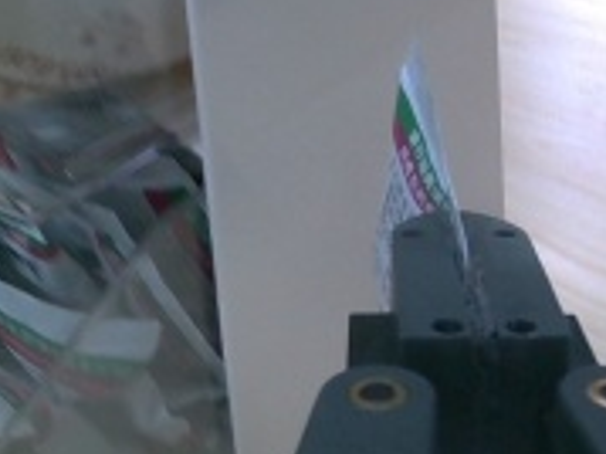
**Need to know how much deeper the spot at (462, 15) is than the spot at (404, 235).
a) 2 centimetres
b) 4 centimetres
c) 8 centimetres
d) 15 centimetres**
c) 8 centimetres

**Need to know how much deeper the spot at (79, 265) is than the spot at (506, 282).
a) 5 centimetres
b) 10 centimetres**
b) 10 centimetres

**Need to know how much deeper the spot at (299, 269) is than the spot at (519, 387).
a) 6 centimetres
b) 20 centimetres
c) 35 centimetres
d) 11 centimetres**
d) 11 centimetres

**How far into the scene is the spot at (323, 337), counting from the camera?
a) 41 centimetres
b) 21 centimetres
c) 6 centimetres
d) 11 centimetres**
b) 21 centimetres

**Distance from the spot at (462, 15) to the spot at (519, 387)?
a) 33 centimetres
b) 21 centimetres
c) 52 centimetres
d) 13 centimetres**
d) 13 centimetres

